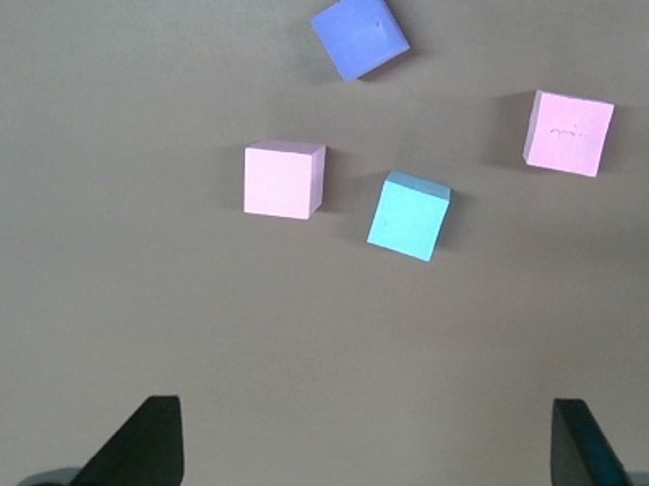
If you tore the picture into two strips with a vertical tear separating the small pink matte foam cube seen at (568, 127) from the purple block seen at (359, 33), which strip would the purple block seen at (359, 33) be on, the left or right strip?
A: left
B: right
A

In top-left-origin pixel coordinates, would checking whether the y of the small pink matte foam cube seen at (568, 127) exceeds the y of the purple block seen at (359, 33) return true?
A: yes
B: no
A

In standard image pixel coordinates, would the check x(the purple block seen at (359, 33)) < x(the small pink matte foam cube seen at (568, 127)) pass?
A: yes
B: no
A

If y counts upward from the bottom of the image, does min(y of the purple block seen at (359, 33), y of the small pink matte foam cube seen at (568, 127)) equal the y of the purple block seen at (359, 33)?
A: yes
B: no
B

